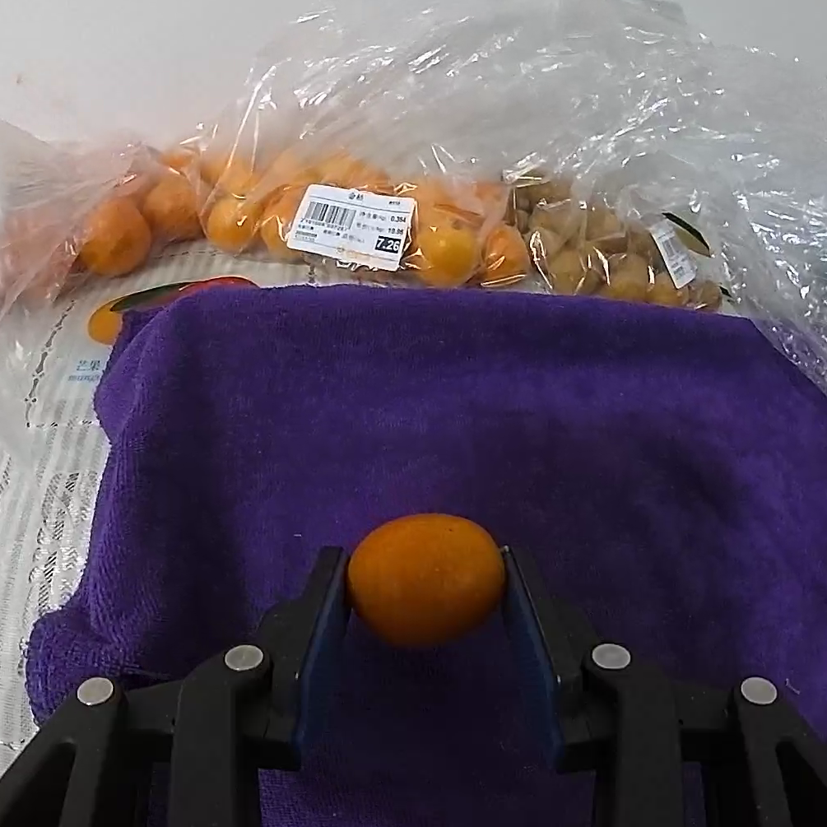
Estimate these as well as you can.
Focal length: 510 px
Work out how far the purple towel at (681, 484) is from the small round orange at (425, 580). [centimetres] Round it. 12 centimetres
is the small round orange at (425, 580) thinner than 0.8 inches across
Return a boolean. false
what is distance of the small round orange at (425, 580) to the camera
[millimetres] 104 millimetres
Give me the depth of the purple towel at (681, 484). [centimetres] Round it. 18 centimetres
